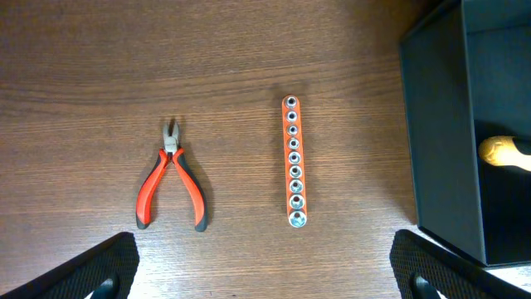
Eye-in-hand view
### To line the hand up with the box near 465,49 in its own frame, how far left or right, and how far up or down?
right by 0.130 meters / up by 0.055 meters

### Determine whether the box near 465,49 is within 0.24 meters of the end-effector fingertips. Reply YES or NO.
YES

